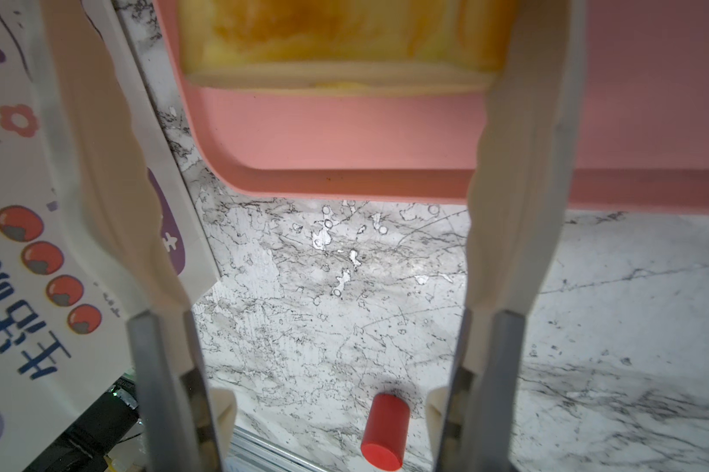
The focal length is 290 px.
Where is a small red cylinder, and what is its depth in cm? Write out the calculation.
Pixel: (382, 443)
Endpoints: (365, 428), (407, 435)
Size in pixels = √((407 − 365)² + (435 − 428)²) = 43 px
Actual size ≈ 2.9 cm
Depth = focal length × actual size / size in pixels = 290 × 2.9 / 43 = 19.6 cm
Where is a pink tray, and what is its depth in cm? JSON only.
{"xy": [668, 155], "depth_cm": 10.3}
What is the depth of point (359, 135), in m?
0.140
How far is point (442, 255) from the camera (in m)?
0.155
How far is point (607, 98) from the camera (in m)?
0.102
